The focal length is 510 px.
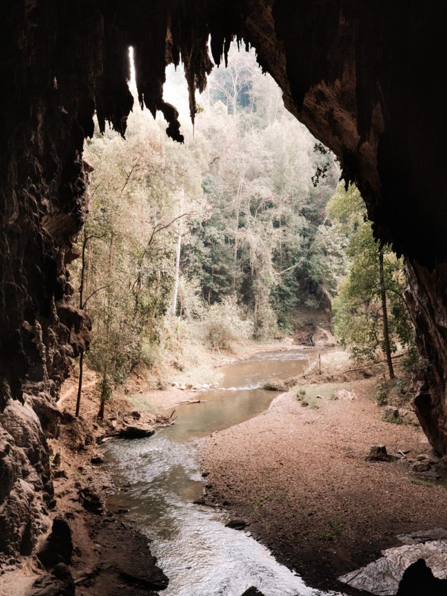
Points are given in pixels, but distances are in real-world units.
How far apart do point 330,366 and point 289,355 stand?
9648mm

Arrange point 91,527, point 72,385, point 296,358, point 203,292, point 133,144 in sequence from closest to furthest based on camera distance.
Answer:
point 91,527, point 72,385, point 133,144, point 296,358, point 203,292

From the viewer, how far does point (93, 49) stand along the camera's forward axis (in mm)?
8601

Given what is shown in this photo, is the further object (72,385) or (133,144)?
(133,144)

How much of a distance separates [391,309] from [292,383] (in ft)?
22.1

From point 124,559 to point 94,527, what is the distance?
1244 mm

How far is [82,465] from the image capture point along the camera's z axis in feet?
40.9

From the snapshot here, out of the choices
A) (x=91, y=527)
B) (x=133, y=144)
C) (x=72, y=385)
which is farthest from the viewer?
(x=133, y=144)

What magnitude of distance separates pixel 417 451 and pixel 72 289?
366 inches

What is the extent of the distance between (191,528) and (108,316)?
25.4ft

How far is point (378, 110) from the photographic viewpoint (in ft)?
30.5

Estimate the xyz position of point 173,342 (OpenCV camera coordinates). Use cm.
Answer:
(-241, 215, 2502)

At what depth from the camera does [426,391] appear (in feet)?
39.9

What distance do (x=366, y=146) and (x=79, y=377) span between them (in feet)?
33.5

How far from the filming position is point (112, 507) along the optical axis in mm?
10356

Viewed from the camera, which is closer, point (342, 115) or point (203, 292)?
point (342, 115)

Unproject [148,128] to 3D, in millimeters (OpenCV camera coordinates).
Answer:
(-3120, -7084, 21335)

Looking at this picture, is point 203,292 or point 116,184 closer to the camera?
point 116,184

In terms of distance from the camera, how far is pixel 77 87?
872cm

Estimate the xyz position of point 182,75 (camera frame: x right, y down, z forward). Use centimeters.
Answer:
(-322, -1753, 3996)

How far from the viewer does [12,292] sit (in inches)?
304

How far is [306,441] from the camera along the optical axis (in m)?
14.0

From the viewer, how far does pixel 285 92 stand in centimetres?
1200
